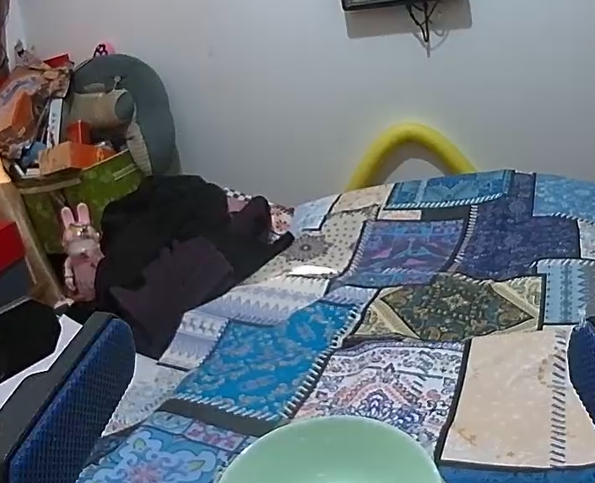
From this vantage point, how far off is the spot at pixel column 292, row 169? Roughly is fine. Roughly 76 inches from the viewpoint.
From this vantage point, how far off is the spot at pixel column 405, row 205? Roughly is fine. Roughly 41 inches from the viewpoint.
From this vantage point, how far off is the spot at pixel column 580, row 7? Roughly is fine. Roughly 53 inches from the viewpoint.
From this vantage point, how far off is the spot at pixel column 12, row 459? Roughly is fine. Roughly 3 inches from the viewpoint.
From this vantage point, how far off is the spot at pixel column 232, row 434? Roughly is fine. Roughly 21 inches from the viewpoint.
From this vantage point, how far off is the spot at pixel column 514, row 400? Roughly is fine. Roughly 18 inches from the viewpoint.
